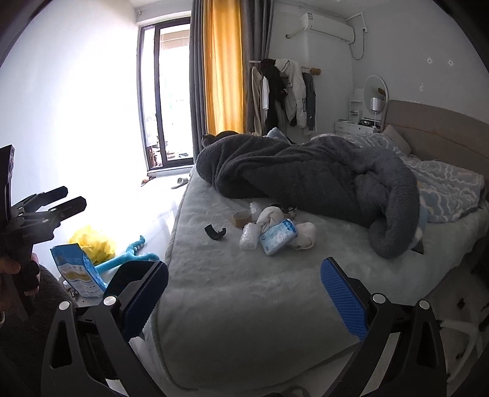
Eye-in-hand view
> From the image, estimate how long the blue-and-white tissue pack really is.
0.077 metres
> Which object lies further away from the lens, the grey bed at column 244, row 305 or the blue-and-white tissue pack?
The blue-and-white tissue pack
